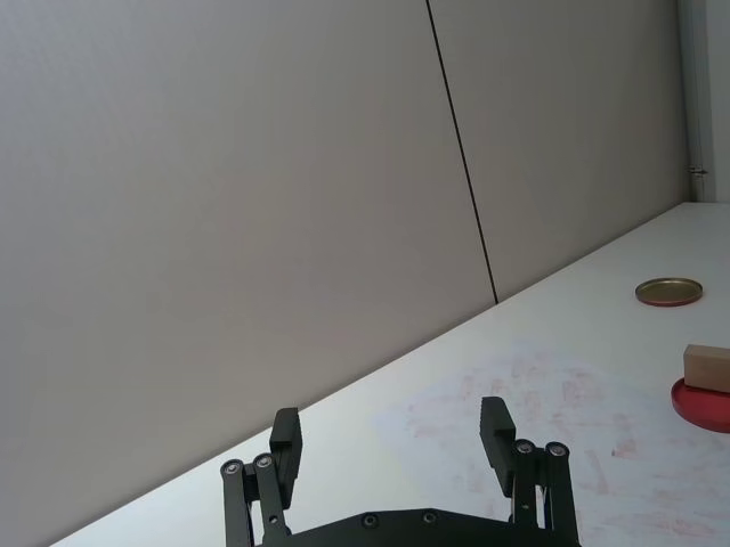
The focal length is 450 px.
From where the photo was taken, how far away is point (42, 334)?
15.15 inches

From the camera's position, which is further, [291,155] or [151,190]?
[291,155]

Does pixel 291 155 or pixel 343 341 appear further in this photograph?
pixel 343 341

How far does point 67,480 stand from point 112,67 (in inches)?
14.64

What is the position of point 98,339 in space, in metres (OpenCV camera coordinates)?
(-0.244, 0.066, 0.405)

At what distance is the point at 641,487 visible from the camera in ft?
0.965

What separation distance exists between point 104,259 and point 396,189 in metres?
0.309

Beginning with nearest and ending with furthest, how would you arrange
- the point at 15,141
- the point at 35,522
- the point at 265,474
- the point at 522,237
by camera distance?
1. the point at 265,474
2. the point at 15,141
3. the point at 35,522
4. the point at 522,237

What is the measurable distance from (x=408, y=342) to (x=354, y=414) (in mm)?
133

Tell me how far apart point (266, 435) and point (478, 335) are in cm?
26.9

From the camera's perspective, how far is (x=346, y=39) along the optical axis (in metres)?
0.475

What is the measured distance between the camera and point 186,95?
412mm

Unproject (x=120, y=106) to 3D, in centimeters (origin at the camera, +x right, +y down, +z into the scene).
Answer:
(-21.5, -14.0, 38.9)

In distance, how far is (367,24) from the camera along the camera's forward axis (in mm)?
483

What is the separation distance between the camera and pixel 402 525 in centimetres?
12.2

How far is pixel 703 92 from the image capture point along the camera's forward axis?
714 millimetres

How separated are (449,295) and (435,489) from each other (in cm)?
28.1

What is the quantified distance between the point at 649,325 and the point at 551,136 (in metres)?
0.295

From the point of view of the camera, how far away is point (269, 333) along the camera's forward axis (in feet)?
1.570

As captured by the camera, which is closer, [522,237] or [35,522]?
[35,522]

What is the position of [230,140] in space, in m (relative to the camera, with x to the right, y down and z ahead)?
(-0.132, -0.122, 0.435)

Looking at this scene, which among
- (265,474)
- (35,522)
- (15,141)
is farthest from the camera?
(35,522)

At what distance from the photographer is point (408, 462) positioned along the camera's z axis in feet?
1.235
